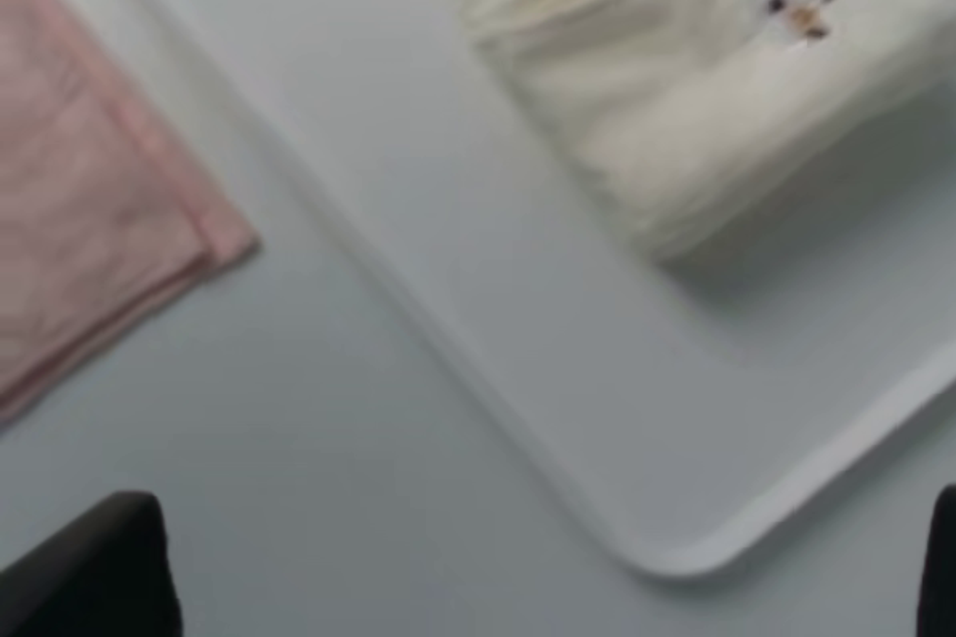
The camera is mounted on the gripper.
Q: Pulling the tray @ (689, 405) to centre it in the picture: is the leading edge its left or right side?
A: left
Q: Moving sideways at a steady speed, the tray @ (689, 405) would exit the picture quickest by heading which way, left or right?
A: right
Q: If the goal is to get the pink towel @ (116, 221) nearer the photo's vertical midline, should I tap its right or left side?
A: left
